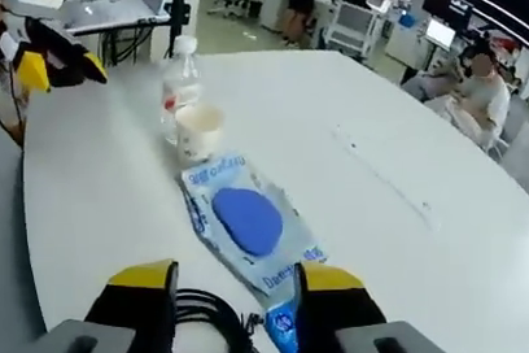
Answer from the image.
**For my lab report, what is the width of the paper cup?**
Somewhere near 6.2 centimetres.

**How long do you think the paper cup is?**
Probably 8.8 centimetres.

**In this picture, how far from the camera is the paper cup?**
The depth is 37.8 centimetres.

